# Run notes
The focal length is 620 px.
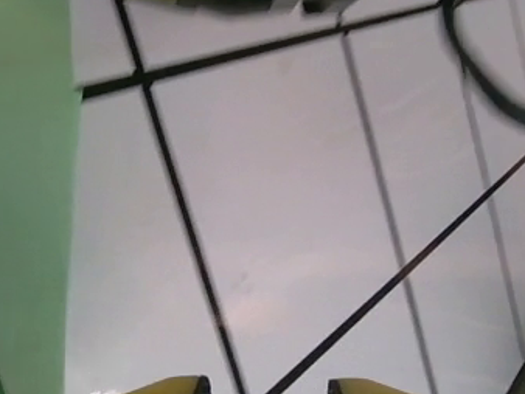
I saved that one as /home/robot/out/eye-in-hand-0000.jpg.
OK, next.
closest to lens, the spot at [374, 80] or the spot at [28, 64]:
the spot at [28, 64]
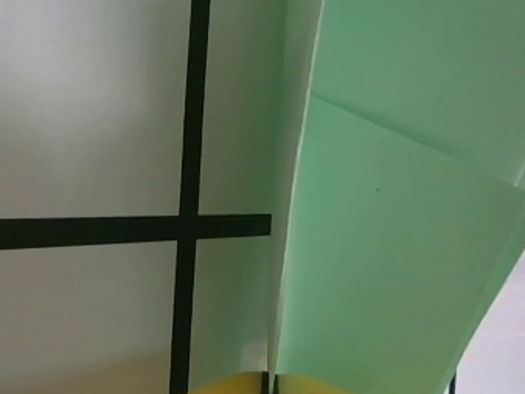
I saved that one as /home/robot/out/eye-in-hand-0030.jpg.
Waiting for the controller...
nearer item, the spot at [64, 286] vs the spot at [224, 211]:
the spot at [64, 286]
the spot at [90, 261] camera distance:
8.8 cm
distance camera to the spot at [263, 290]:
11.5 cm
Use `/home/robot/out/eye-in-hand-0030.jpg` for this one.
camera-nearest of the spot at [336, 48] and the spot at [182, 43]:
the spot at [182, 43]
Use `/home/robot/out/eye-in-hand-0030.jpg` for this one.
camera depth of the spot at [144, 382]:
9.6 cm
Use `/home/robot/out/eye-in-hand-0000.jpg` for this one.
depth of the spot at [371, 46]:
24.7 cm
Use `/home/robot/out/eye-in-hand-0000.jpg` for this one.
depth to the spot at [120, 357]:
14.9 cm
